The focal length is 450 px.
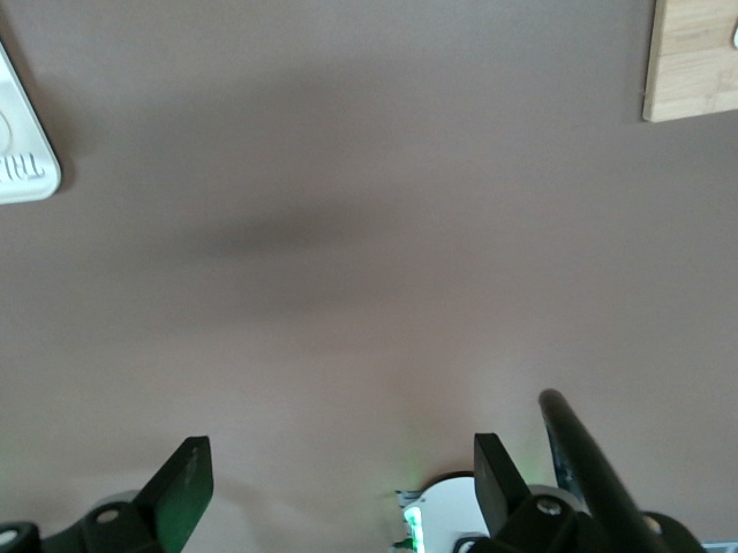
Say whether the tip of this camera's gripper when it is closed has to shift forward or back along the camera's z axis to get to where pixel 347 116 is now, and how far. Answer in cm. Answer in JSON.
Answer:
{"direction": "forward", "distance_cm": 25.3}

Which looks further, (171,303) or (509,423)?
(509,423)

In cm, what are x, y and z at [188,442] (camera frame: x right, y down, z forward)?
(-6.1, 5.5, 14.9)

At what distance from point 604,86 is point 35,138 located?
0.540 m

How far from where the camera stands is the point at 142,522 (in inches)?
4.21

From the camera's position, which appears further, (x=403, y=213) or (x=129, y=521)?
(x=403, y=213)

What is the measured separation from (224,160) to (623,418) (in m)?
0.598

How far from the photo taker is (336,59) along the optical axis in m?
0.393

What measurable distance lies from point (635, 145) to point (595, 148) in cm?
3.8

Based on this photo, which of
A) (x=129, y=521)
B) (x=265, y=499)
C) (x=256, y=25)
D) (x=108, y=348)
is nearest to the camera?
(x=129, y=521)

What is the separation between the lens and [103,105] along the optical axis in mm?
417

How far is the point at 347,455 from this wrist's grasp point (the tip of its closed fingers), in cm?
52.6

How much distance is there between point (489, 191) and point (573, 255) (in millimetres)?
122

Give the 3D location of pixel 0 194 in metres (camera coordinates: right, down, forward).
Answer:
(-0.384, -0.087, 0.458)

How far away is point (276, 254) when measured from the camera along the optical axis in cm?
48.9

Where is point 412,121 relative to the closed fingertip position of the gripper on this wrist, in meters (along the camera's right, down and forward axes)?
(0.049, -0.207, 0.254)

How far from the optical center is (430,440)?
2.068 feet

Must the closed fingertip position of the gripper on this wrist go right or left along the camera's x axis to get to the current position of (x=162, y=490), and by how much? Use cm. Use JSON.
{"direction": "left", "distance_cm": 4.4}

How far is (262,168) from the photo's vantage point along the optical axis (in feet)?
1.452

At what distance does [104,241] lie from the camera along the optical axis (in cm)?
48.7

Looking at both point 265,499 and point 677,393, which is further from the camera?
point 265,499

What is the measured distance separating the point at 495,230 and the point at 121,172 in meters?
0.388

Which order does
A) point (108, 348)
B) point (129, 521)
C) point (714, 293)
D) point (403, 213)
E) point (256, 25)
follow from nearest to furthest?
point (129, 521) < point (256, 25) < point (403, 213) < point (714, 293) < point (108, 348)

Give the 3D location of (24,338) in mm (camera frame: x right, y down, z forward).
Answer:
(-437, 75, 557)

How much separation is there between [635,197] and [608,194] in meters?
0.029

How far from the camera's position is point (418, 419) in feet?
2.001

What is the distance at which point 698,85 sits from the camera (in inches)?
15.24
